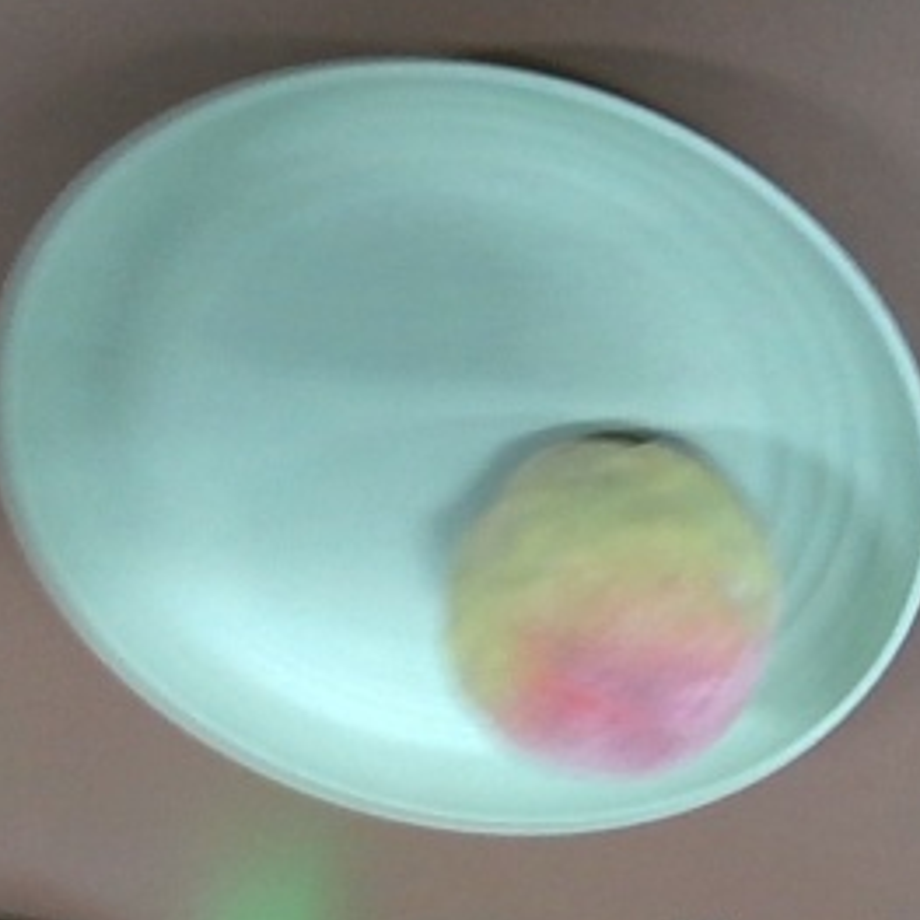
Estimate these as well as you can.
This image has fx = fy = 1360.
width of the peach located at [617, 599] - 8cm.
